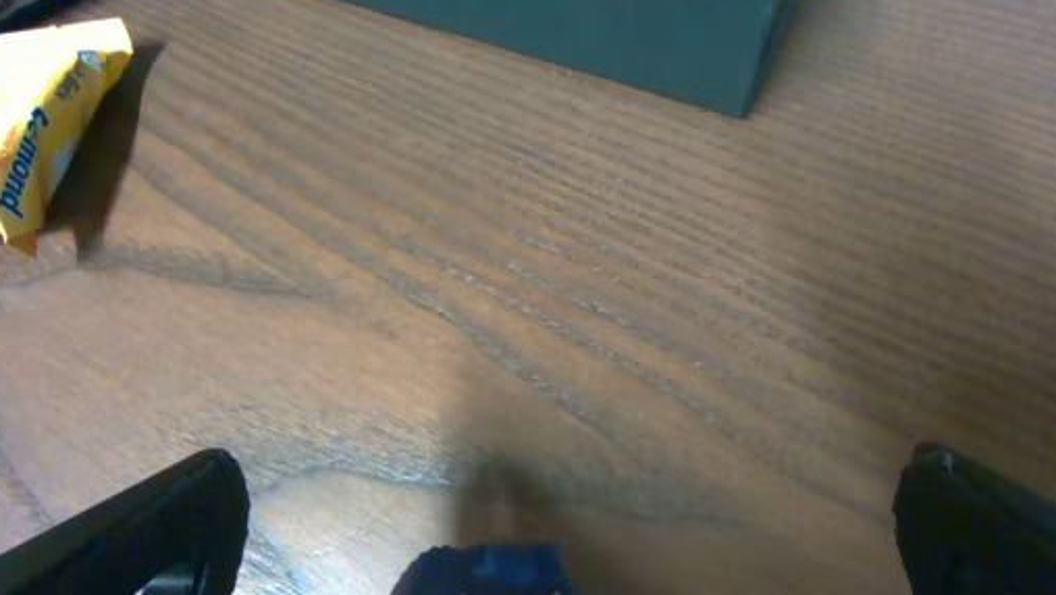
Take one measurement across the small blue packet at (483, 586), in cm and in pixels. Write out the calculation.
True size ~ 3.1 cm
Edges: (398, 586), (570, 586)
Size in the image = 570 - 398 = 172 px
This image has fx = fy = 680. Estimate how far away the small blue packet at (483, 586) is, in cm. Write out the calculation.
Depth = focal length * true size / size in the image = 680 * 3.1 / 172 = 12.3 cm
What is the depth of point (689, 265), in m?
0.17
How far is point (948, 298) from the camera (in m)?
0.16
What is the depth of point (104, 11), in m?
0.22
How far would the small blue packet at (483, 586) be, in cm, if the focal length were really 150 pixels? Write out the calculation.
Depth = focal length * true size / size in the image = 150 * 3.1 / 172 = 2.7 cm
